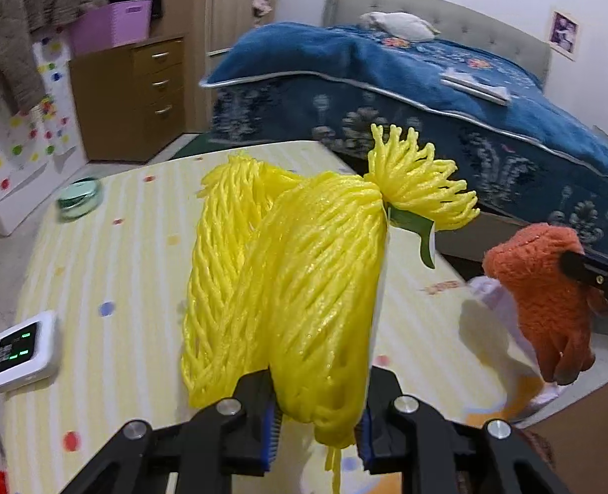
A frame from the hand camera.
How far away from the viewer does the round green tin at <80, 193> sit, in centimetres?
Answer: Somewhere near 31.3 centimetres.
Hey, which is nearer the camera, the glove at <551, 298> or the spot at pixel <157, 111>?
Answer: The glove at <551, 298> is closer to the camera.
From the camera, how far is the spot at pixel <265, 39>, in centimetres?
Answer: Roughly 46.9 centimetres from the viewpoint.
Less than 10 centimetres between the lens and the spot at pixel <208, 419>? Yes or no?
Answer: Yes.
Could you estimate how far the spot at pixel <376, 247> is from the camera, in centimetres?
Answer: The depth is 10.1 centimetres.
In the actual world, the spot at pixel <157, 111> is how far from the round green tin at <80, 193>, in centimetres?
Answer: They're about 118.1 centimetres apart.
